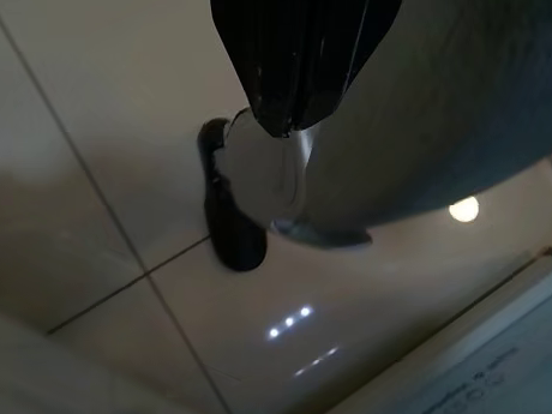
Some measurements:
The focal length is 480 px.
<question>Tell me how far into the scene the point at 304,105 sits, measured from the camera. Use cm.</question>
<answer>Around 8.9 centimetres.</answer>
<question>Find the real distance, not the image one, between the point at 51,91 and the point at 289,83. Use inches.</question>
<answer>Around 22.1 inches.</answer>
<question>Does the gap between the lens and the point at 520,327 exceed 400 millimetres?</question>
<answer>Yes.</answer>
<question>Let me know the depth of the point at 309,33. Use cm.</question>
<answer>Around 7.7 centimetres.</answer>
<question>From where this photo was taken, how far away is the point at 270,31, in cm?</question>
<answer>Around 7.4 centimetres.</answer>
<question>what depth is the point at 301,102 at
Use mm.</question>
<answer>Around 89 millimetres.</answer>
